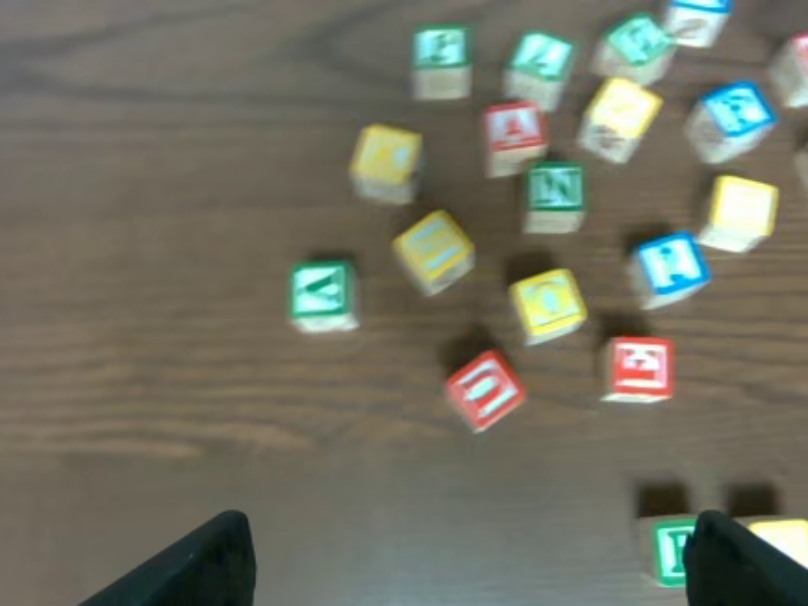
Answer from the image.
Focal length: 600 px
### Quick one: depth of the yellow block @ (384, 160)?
Looking through the camera, the yellow block @ (384, 160) is about 333 millimeters away.

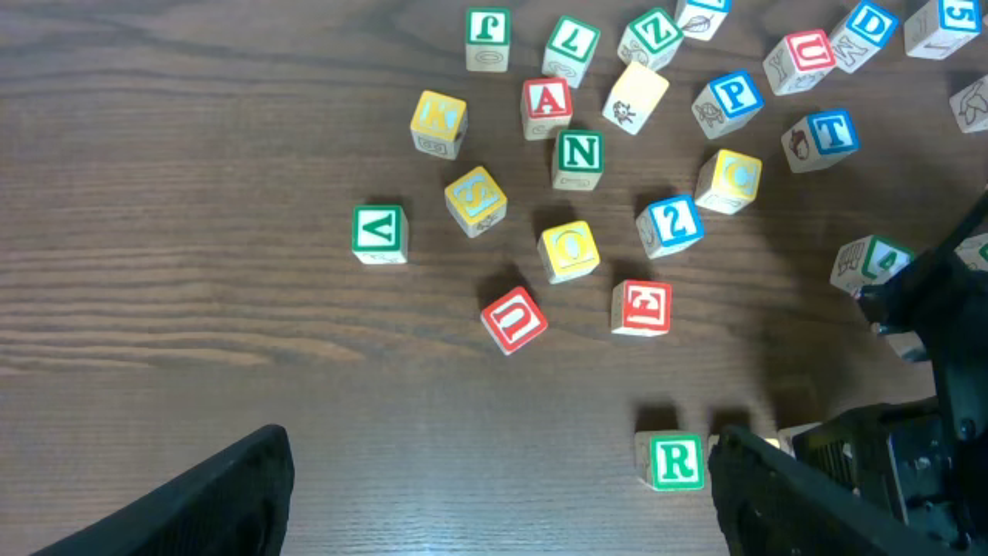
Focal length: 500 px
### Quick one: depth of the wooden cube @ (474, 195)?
Looking through the camera, the wooden cube @ (474, 195) is about 316 millimeters away.

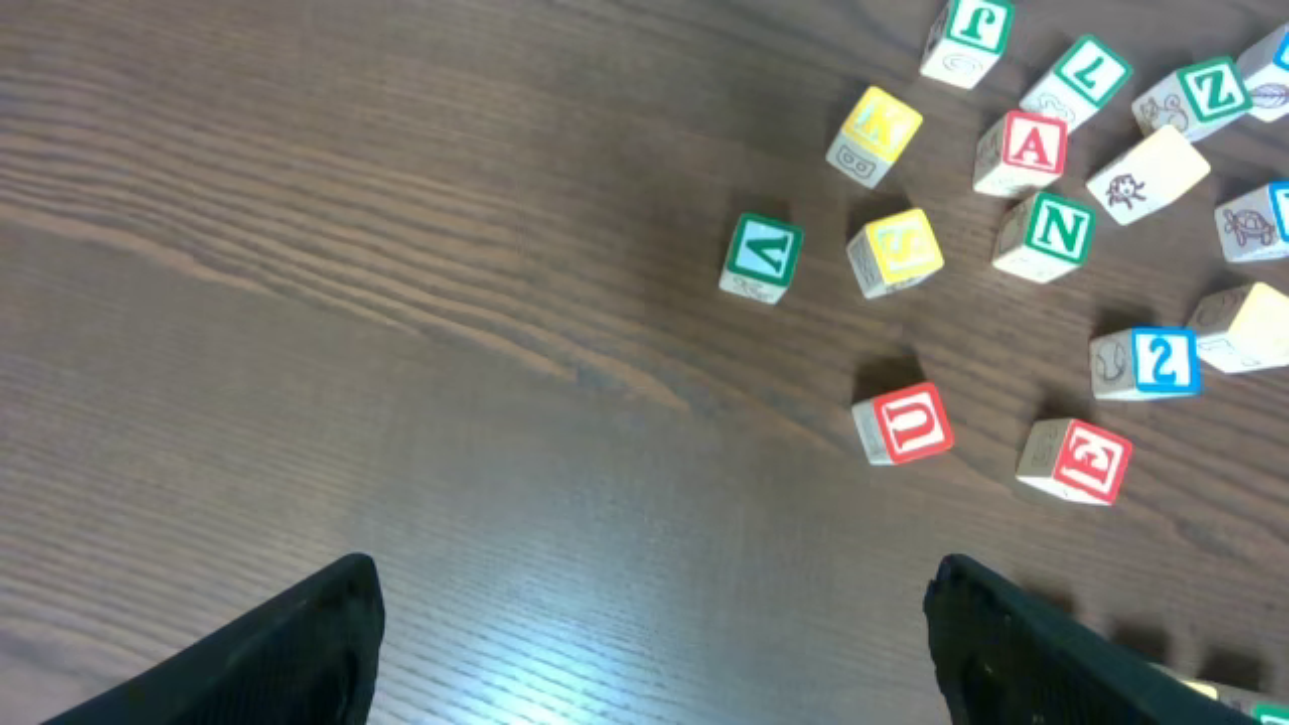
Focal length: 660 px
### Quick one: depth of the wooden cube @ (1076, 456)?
Looking through the camera, the wooden cube @ (1076, 456) is about 286 millimeters away.

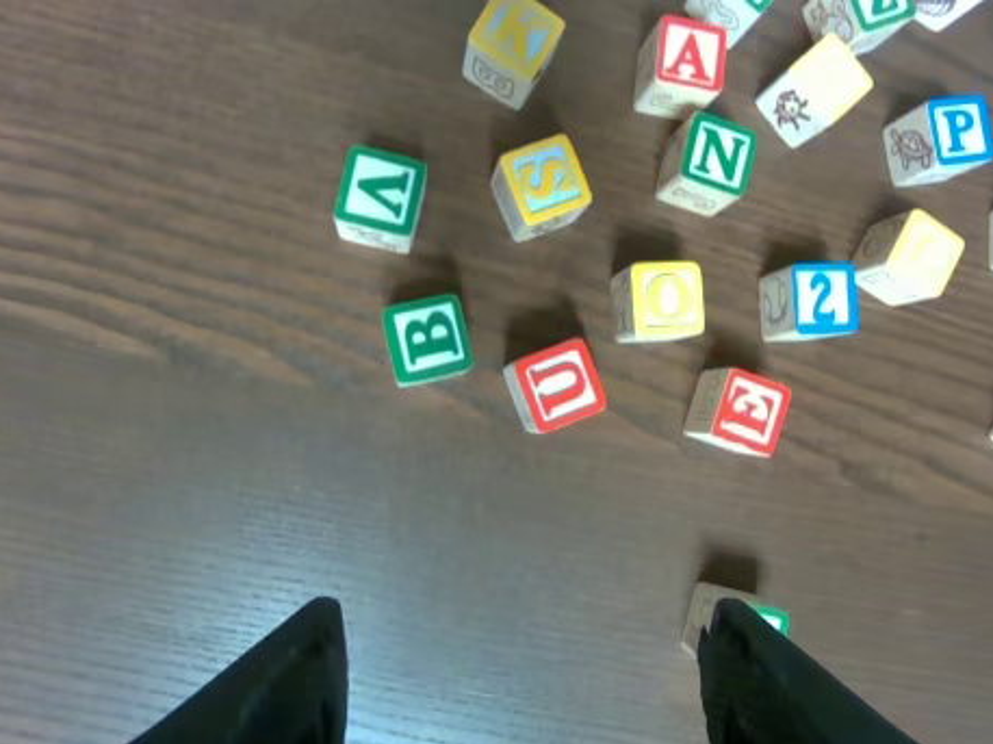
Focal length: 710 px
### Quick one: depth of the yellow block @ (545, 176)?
Looking through the camera, the yellow block @ (545, 176) is about 278 millimeters away.

